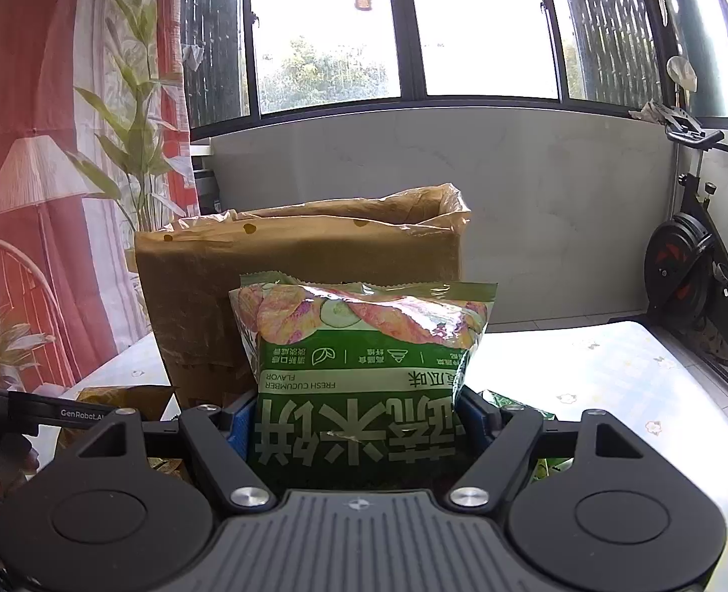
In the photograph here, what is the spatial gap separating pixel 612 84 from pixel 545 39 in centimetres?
45.2

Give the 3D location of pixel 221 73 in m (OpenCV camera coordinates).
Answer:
(-0.701, -1.100, 1.511)

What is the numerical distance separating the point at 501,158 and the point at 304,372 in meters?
1.557

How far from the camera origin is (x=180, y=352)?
0.330 m

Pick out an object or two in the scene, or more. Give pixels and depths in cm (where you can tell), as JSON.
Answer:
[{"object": "exercise bike", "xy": [698, 267]}, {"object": "green cucumber-flavour snack bag", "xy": [366, 362], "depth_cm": 11.1}, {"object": "yellow bag", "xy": [121, 397]}]

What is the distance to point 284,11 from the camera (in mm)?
1338

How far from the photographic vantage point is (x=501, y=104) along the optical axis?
1.431 meters

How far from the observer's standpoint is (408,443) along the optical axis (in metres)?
0.104

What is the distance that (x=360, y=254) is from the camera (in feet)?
0.826

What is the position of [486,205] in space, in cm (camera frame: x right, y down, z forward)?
(52.0, -38.2, 149.5)

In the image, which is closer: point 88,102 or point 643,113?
point 88,102

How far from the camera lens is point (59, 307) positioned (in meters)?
0.485

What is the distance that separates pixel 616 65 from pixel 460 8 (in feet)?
2.961

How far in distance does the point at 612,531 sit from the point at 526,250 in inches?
66.04

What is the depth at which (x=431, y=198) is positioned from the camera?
0.408 m

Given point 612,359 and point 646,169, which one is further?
point 646,169

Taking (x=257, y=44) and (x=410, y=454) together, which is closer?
(x=410, y=454)

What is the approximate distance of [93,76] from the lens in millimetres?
489
